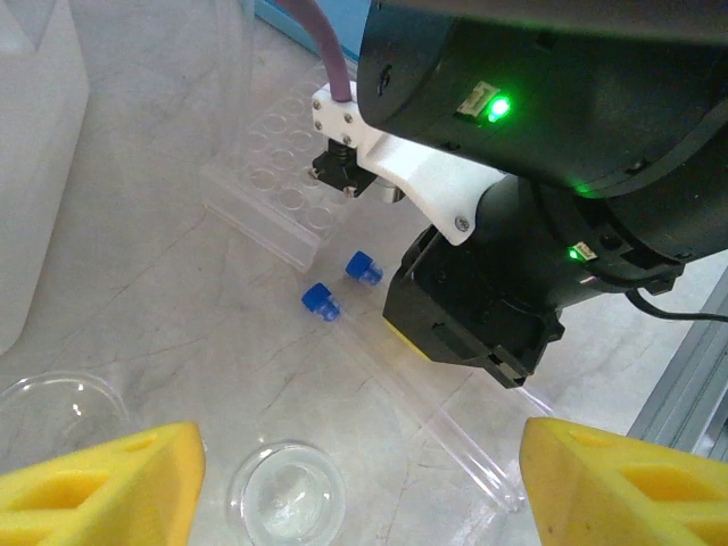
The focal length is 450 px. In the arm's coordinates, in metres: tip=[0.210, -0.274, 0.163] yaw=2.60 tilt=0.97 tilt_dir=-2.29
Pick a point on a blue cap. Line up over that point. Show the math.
Blue cap: pixel (320, 302)
Spot straight below the gripper: (283, 483)
Error right in the picture ≈ 0.013 m
Error up in the picture ≈ 0.092 m
Picture right, in the arm's axes = (cos(yaw), sin(yaw)) = (cos(2.60), sin(2.60)) = (-0.857, 0.516)
Picture up, in the arm's axes = (-sin(yaw), cos(yaw)) = (-0.516, -0.857)
Move = error right * picture right + error up * picture up = 0.013 * (-0.857, 0.516) + 0.092 * (-0.516, -0.857) = (-0.059, -0.072) m
Target = tip + move = (0.210, -0.274) + (-0.059, -0.072) = (0.151, -0.346) m
Distance to move = sqrt((-0.059)^2 + (-0.072)^2) = 0.093 m
Lined up to begin with (within 0.02 m)? 0.093 >= 0.02, so no
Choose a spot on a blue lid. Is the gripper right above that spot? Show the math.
Blue lid: pixel (357, 266)
Spot straight below the gripper: (283, 483)
Error right in the picture ≈ 0.033 m
Error up in the picture ≈ 0.116 m
Picture right, in the arm's axes = (cos(yaw), sin(yaw)) = (cos(2.60), sin(2.60)) = (-0.857, 0.516)
Picture up, in the arm's axes = (-sin(yaw), cos(yaw)) = (-0.516, -0.857)
Move = error right * picture right + error up * picture up = 0.033 * (-0.857, 0.516) + 0.116 * (-0.516, -0.857) = (-0.088, -0.082) m
Target = tip + move = (0.210, -0.274) + (-0.088, -0.082) = (0.122, -0.356) m
Distance to move = sqrt((-0.088)^2 + (-0.082)^2) = 0.120 m
Lined up (within 0.02 m)? 0.120 >= 0.02, so no
